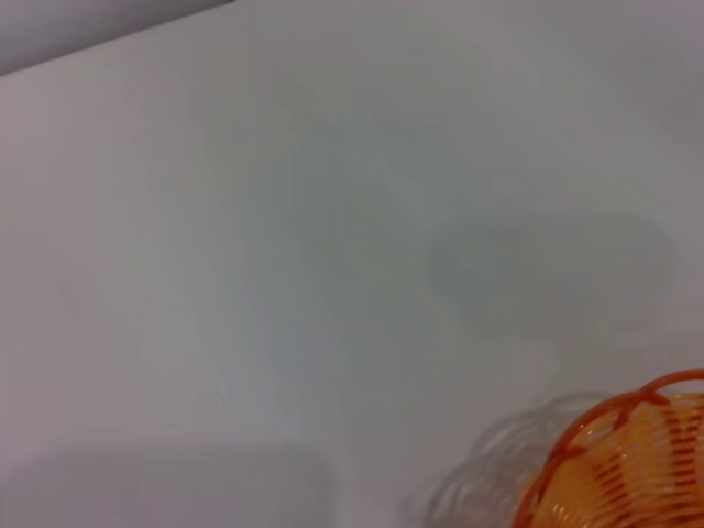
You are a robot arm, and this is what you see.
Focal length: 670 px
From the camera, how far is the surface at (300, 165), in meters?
0.297 metres or so.
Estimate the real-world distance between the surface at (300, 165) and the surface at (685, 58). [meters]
About 0.226 metres apart.
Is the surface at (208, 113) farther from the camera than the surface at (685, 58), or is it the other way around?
Farther: the surface at (685, 58)
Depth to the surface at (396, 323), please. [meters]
Looks like 0.262 metres.
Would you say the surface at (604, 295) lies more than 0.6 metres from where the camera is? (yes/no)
No
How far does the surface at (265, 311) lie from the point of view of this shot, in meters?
The camera is 0.259 metres from the surface at (265, 311).
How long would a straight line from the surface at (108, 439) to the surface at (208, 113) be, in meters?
Just about 0.152 metres.
